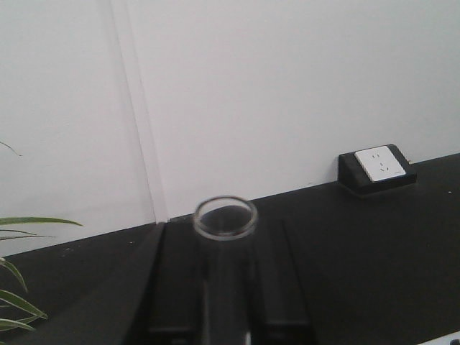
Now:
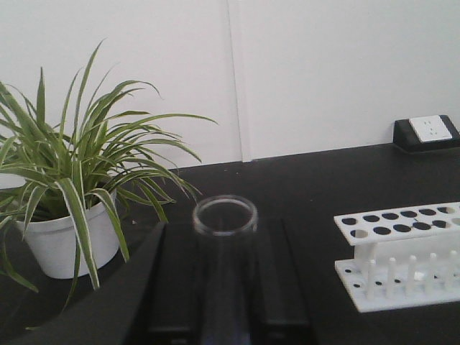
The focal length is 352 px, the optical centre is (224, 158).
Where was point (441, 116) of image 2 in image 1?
[389, 146]
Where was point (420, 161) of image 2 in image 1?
[375, 208]
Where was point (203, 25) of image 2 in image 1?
[78, 43]
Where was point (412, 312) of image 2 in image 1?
out of view
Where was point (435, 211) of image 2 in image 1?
out of view
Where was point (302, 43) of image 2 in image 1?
[220, 66]
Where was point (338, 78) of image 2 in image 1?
[269, 109]
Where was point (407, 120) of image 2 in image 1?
[353, 154]
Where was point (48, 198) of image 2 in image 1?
out of view
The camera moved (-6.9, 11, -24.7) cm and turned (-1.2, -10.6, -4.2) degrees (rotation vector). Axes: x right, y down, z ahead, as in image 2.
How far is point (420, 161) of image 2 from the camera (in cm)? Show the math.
Match in image 1: (375, 208)
Lens distortion: small
Without the rotation = (375, 208) rotated by (1.2, 10.6, 4.2) degrees = (455, 220)
Parallax in y = 220 - 161 = 59 px
Pixels from centre = 220 - 158 = 62 px
Depth = (focal length * move down - pixels from centre * move ahead) / parallax = (352 * 11 - 62 * (-24.7)) / 59 = (3872 - (-1531.4)) / 59 = 5403.4 / 59 = 91.6 cm
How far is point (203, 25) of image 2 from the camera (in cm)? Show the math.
Match in image 1: (78, 43)
Lens distortion: small
Without the rotation = (78, 43) rotated by (1.2, 10.6, 4.2) degrees = (157, 34)
Parallax in x = 157 - 203 = -46 px
Pixels from centre = 157 - 224 = -67 px
Depth = (focal length * move right - pixels from centre * move ahead) / parallax = (352 * (-6.9) - (-67) * (-24.7)) / (-46) = (-2428.8 - 1654.9) / (-46) = -4083.7 / (-46) = 88.8 cm
